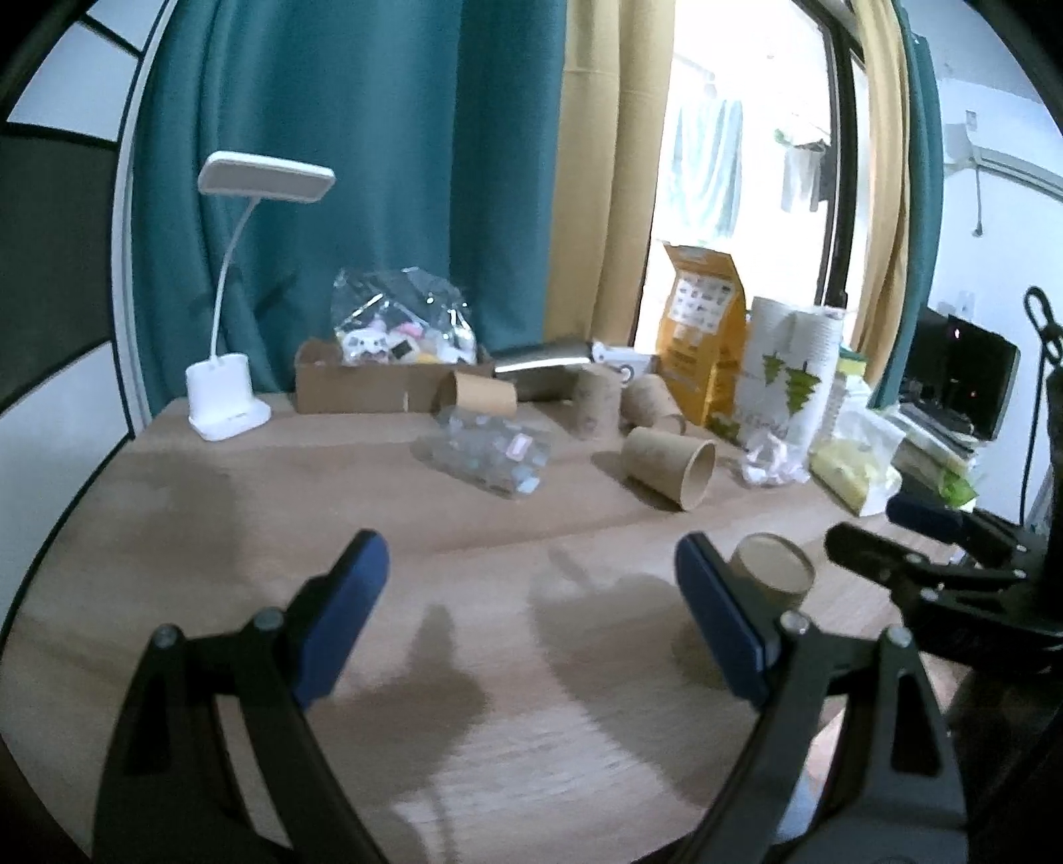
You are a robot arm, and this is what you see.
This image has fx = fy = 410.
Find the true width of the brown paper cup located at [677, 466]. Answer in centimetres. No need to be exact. about 6 cm
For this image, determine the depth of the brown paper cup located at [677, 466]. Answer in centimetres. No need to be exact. about 36 cm
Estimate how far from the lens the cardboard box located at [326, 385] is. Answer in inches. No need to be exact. about 18 in
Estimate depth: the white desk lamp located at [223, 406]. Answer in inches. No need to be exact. about 16 in
